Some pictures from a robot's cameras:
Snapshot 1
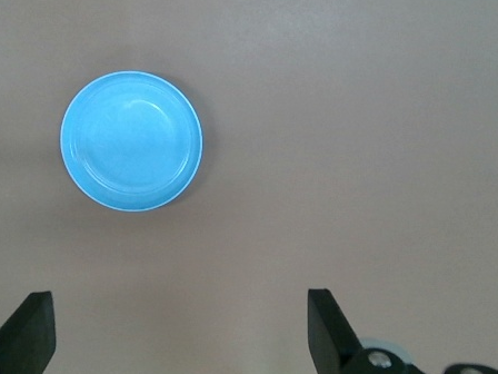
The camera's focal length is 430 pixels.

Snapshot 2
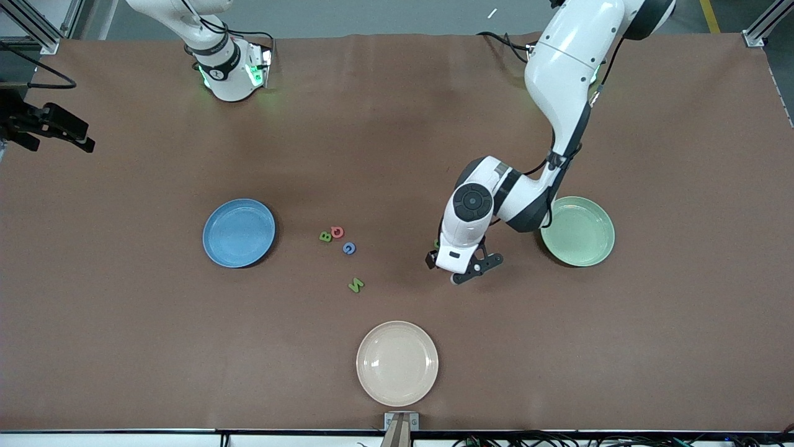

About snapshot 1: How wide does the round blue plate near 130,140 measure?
~20 centimetres

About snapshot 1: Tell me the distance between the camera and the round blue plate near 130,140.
~62 centimetres

